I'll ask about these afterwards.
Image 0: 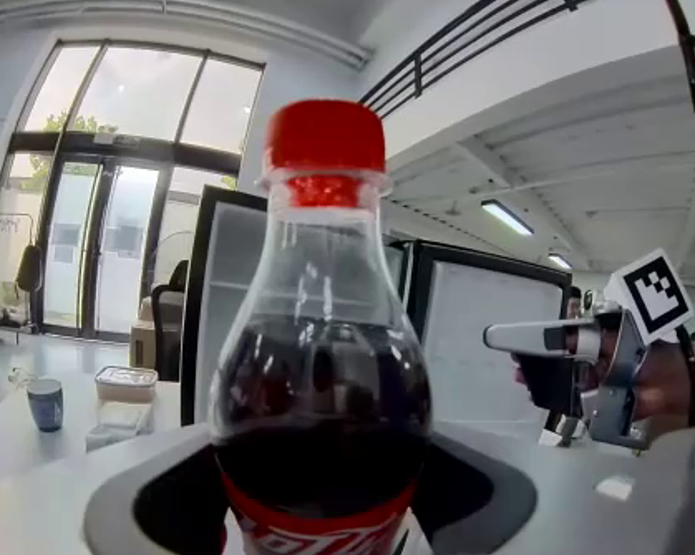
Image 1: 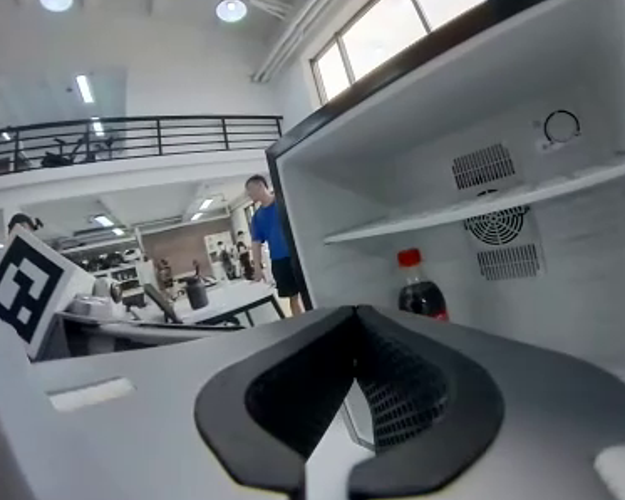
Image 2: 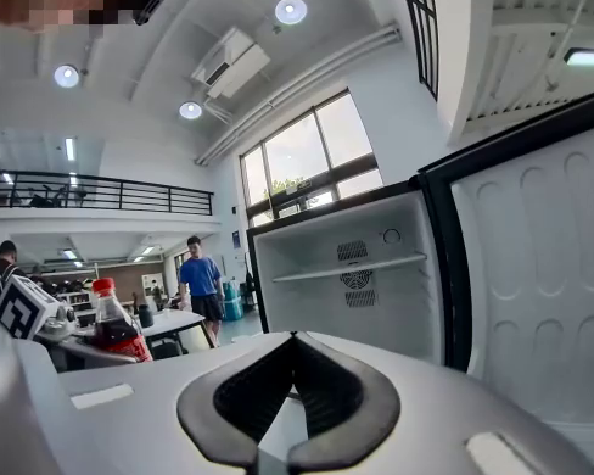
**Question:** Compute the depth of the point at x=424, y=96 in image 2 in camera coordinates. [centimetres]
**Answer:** 226 cm

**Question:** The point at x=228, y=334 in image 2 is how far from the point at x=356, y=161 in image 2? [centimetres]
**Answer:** 405 cm

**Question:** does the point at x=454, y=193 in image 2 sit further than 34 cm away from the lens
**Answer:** no

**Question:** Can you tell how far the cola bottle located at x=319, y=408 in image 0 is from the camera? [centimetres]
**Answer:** 6 cm

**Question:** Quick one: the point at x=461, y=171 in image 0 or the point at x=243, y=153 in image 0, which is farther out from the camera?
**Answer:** the point at x=243, y=153 in image 0

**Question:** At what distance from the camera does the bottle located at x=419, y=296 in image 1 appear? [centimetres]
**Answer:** 31 cm

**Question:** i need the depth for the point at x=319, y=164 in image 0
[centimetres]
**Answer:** 7 cm

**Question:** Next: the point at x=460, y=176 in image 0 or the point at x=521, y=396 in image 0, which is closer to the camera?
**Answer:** the point at x=521, y=396 in image 0

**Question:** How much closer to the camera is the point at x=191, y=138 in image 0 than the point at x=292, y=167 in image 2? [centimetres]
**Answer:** 137 cm

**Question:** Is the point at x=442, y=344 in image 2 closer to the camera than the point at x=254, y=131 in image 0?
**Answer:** yes

